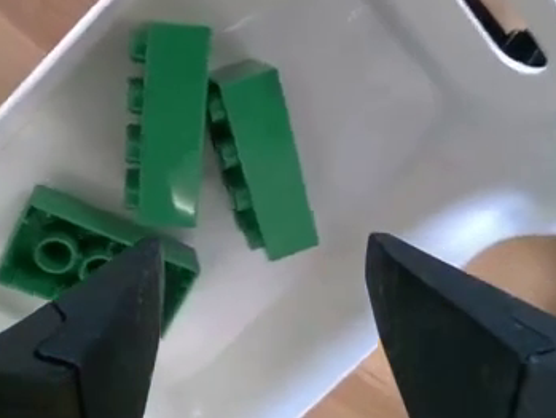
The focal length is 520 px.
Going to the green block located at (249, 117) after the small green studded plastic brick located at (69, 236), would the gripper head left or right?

right

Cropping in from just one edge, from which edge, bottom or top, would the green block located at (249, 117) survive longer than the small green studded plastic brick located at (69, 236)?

bottom

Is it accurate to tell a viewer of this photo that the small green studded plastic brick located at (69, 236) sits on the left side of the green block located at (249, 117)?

yes

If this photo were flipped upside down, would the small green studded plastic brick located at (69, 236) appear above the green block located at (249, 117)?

yes

